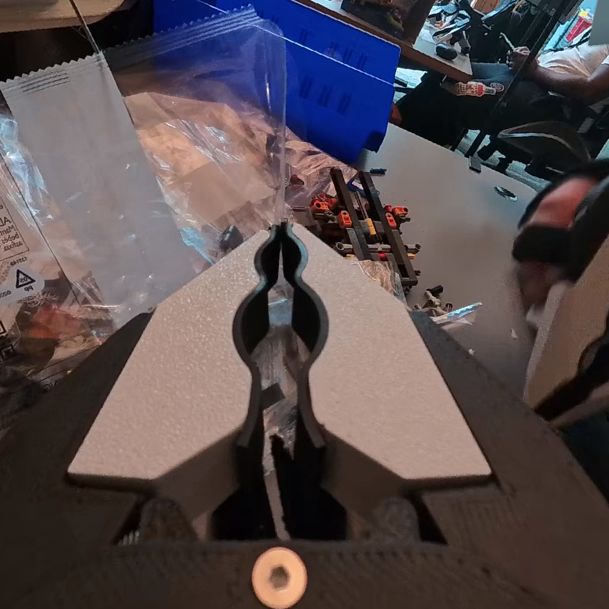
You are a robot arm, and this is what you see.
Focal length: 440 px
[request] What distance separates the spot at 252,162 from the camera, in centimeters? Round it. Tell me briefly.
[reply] The estimated depth of the spot at 252,162 from the camera is 26 centimeters.
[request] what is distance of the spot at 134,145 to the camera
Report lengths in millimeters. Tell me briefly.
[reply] In this image, the depth of the spot at 134,145 is roughly 125 millimeters.
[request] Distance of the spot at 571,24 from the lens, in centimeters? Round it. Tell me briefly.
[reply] The range from the camera to the spot at 571,24 is 255 centimeters.
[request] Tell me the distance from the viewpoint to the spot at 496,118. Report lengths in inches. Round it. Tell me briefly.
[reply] The spot at 496,118 sits 68 inches from the camera.
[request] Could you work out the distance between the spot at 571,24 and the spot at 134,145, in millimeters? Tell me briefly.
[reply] The Euclidean distance from the spot at 571,24 to the spot at 134,145 measures 3322 millimeters.
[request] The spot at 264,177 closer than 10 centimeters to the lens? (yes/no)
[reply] No.
